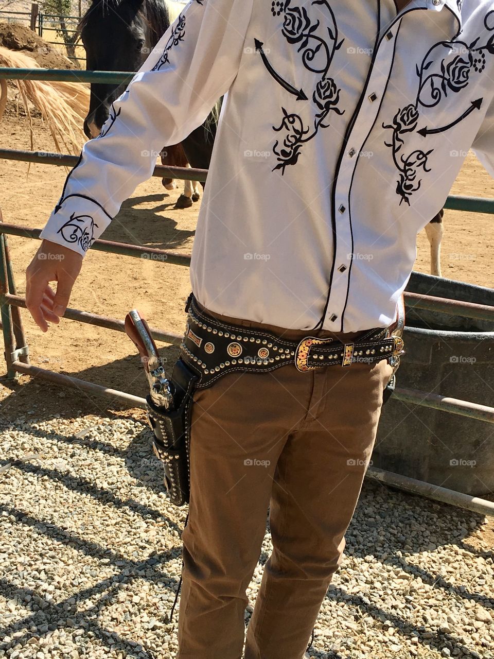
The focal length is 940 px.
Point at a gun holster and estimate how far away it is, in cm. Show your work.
Position in the image: (174, 433)
Edge pixels: (173, 502), (178, 358)
Apparent span = √((178 − 173)² + (502 − 358)²) = 144 px
Real span ≈ 24.5 cm
Distance = focal length × real span ÷ apparent span = 940 × 24.5 ÷ 144 = 159.9 cm
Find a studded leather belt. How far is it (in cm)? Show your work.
Position in the image: (275, 351)
Edge pixels: (180, 347), (402, 351)
Apparent span = √((402 − 180)² + (351 − 347)²) = 222 px
Real span ≈ 36.0 cm
Distance = focal length × real span ÷ apparent span = 940 × 36.0 ÷ 222 = 152.4 cm
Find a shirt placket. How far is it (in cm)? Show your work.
Position in the image: (348, 173)
Edge pixels: (327, 326), (398, 18)
Apparent span = √((398 − 327)² + (326 − 18)²) = 316 px
Real span ≈ 49.3 cm
Distance = focal length × real span ÷ apparent span = 940 × 49.3 ÷ 316 = 146.7 cm
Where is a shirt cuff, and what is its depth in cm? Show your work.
Position in the image: (76, 223)
Edge pixels: (39, 237), (107, 213)
Apparent span = √((107 − 39)² + (237 − 213)²) = 72 px
Real span ≈ 10.9 cm
Distance = focal length × real span ÷ apparent span = 940 × 10.9 ÷ 72 = 142.3 cm
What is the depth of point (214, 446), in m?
1.535
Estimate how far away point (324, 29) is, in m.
1.423
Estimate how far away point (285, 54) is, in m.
1.422
